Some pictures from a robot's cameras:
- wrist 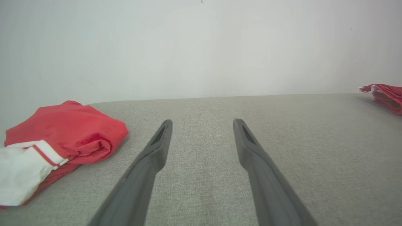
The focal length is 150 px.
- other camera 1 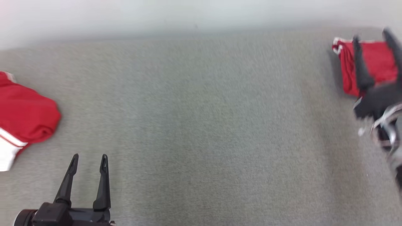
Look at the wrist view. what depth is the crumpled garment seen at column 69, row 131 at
approximately 20.7 cm
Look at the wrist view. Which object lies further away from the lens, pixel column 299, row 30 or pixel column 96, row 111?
pixel column 299, row 30
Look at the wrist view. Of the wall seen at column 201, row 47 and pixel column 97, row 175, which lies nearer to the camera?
pixel column 97, row 175
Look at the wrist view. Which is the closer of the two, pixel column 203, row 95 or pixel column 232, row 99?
pixel column 232, row 99
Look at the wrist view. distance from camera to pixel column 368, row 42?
approximately 57.5 cm
